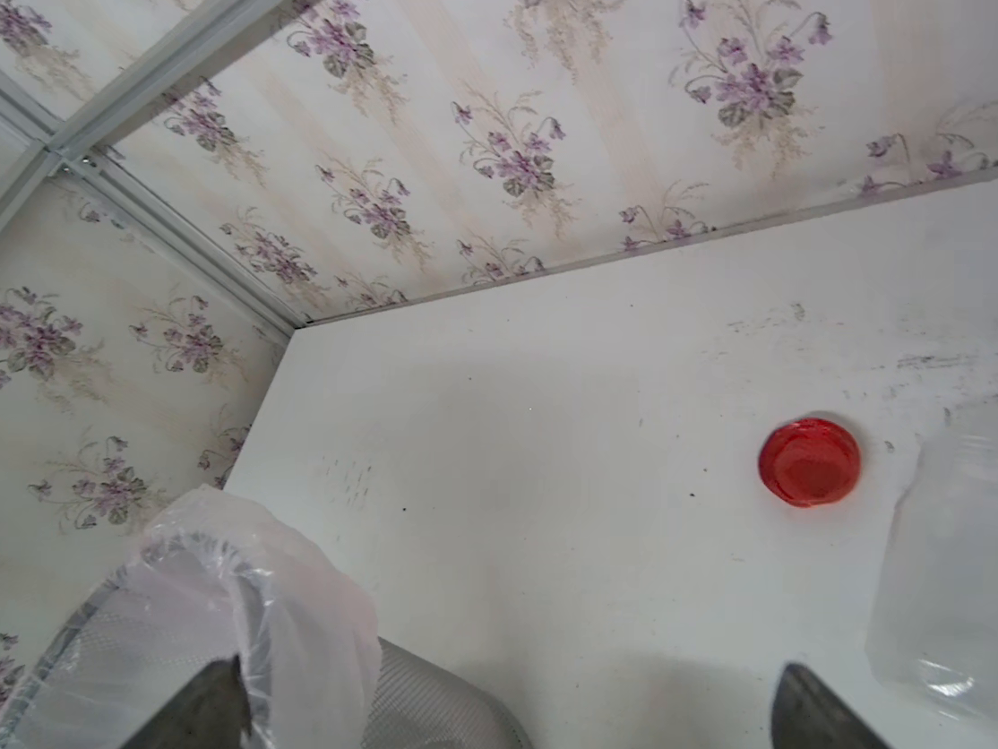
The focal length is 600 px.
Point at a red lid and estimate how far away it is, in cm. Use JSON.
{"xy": [809, 460], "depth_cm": 43.2}
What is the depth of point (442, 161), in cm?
66.5
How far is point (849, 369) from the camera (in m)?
0.455
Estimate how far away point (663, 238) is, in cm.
65.9
